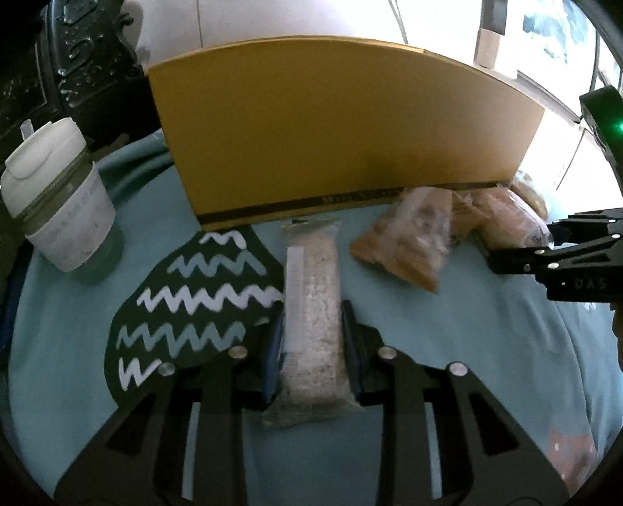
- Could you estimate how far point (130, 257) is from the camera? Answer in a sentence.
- The picture puts point (130, 257) at a depth of 15.0 centimeters.
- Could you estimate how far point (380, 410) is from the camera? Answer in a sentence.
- The picture puts point (380, 410) at a depth of 9.3 centimeters.
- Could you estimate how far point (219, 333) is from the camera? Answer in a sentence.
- The picture puts point (219, 333) at a depth of 11.9 centimeters.
